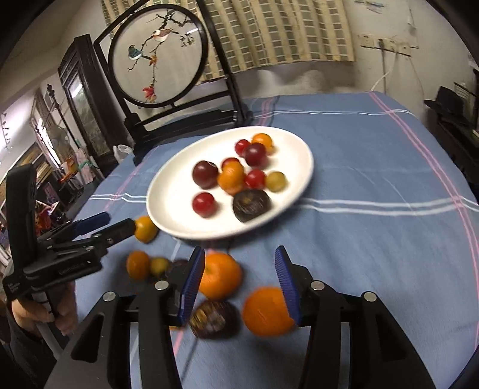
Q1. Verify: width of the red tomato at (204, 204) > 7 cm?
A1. no

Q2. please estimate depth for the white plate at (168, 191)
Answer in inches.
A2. approximately 11.6 in

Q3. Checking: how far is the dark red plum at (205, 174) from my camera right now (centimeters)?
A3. approximately 25.4 cm

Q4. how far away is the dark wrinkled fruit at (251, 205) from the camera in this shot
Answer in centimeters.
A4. approximately 19.9 cm

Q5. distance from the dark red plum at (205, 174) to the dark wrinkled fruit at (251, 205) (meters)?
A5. approximately 0.093 m

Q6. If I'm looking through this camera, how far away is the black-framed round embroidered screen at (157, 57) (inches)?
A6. approximately 12.1 in

